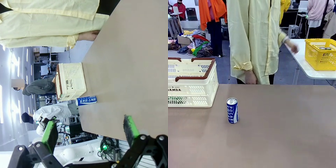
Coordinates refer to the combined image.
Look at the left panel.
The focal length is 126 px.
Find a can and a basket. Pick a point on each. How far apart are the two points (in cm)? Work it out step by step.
Can: at (86, 101), depth ≈ 80.1 cm
Basket: at (71, 81), depth ≈ 96.0 cm
Difference across the image ≈ 18.3 cm
Depth difference = 96.0 − 80.1 = 15.9 cm
Total distance = √(difference across the image² + depth difference²) = √(18.3² + 15.9²) = 24.2 cm
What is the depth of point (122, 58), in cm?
52.1
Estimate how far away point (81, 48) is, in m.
2.99
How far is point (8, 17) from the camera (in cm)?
49.1
